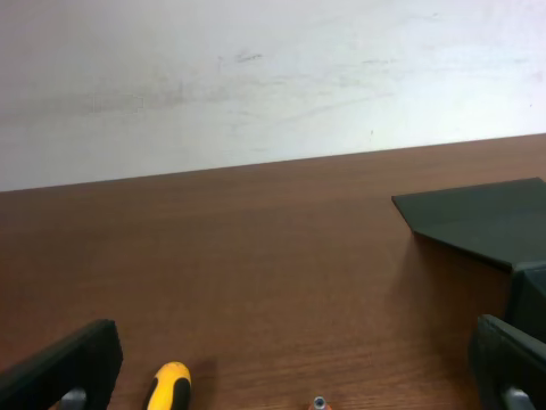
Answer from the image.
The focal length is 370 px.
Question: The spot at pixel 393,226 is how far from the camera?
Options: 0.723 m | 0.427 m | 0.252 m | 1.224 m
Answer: 0.427 m

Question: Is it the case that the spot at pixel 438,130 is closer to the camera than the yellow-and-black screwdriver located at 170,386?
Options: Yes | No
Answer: No

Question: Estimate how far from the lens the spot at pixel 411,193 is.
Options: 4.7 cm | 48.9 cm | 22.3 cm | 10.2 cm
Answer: 48.9 cm

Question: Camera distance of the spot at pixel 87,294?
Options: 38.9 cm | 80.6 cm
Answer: 38.9 cm

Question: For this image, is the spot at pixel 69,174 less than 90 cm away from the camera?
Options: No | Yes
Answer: Yes

